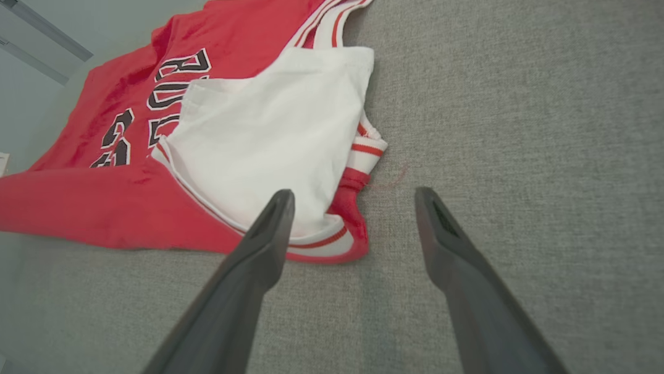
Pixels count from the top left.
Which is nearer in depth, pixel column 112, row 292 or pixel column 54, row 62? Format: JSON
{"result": "pixel column 112, row 292"}
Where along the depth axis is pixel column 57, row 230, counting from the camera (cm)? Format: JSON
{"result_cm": 25.1}
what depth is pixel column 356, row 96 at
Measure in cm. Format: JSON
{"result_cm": 15.8}
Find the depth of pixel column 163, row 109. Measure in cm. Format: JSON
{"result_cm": 25.0}
